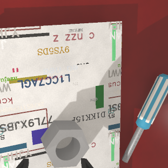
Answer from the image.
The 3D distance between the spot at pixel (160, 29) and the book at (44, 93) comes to 170mm.
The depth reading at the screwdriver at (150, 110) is 265mm.
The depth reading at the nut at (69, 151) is 199mm.
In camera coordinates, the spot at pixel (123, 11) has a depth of 232mm.
